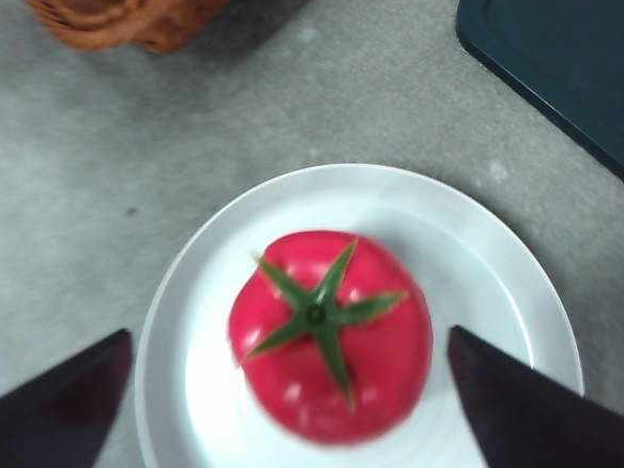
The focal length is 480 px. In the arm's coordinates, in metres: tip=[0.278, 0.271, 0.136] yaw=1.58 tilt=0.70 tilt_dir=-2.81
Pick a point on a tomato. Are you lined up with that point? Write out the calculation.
Tomato: pixel (330, 334)
Going straight down, the gripper lands at: (320, 349)
Offset right in the picture: about 0.003 m
Offset up in the picture: about 0.005 m
Picture right, in the arm's axes = (cos(yaw), sin(yaw)) = (cos(1.58), sin(1.58)) = (-0.009, 1.000)
Picture up, in the arm's axes = (-sin(yaw), cos(yaw)) = (-1.000, -0.009)
Move = offset right * picture right + offset up * picture up = 0.003 * (-0.009, 1.000) + 0.005 * (-1.000, -0.009) = (-0.005, 0.003) m
New position = tip + move = (0.278, 0.271) + (-0.005, 0.003) = (0.273, 0.274) m
Length of the move = sqrt((-0.005)^2 + 0.003^2) = 0.006 m
Lined up (within 0.02 m)? 0.006 < 0.02, so yes
